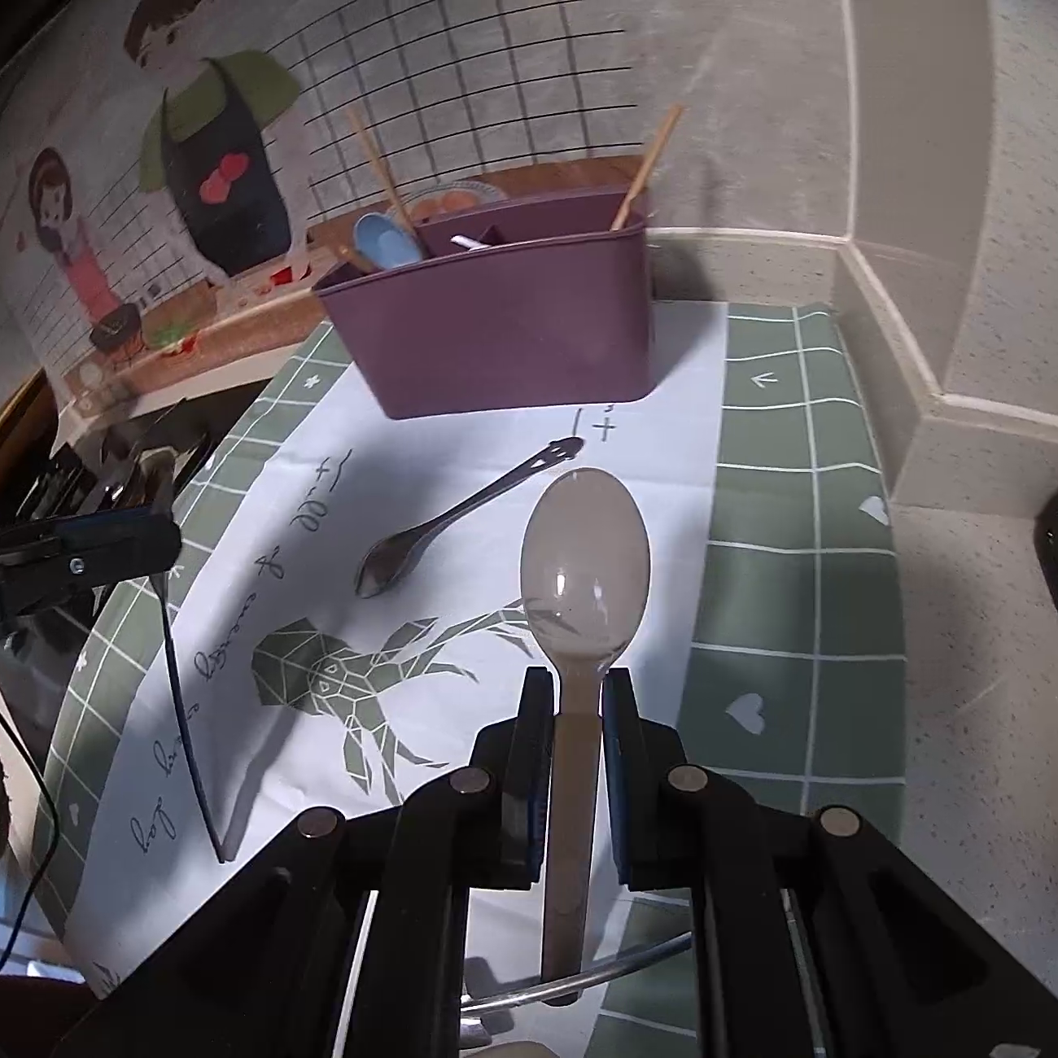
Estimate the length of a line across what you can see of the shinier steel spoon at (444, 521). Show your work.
Physical size ≈ 13.2 cm
Edges: (356, 584), (562, 438)
Apparent size = √((562 - 356)² + (584 - 438)²) = 252 px
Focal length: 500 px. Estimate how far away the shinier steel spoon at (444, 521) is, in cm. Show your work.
Distance from the camera = focal length · physical size / apparent size = 500 · 13.2 / 252 = 26.2 cm
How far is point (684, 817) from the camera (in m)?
0.072
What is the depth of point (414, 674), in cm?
19.9
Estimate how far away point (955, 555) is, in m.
0.185
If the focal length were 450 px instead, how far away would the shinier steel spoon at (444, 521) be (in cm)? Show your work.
Distance from the camera = focal length · physical size / apparent size = 450 · 13.2 / 252 = 23.6 cm
